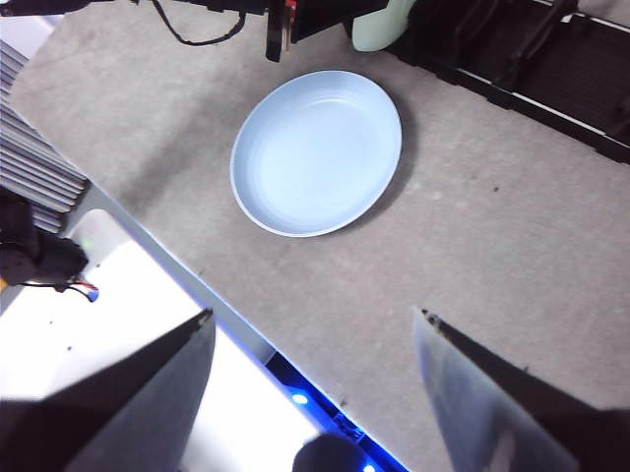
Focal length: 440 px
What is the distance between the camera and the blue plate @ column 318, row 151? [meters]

about 0.508 m

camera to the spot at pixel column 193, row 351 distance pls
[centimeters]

about 10.8 cm

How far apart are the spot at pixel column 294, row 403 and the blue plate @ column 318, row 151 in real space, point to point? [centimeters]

about 27.2 cm

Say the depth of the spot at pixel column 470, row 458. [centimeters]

about 10.0 cm

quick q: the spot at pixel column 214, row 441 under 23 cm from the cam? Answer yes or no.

no

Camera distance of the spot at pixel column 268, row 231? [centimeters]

about 50.4 cm

